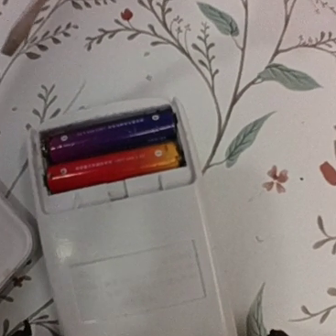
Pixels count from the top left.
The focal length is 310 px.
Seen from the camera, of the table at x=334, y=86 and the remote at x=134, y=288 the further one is the table.
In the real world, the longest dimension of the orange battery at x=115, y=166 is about 1.7 inches.
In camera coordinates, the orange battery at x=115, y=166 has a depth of 3.8 inches.
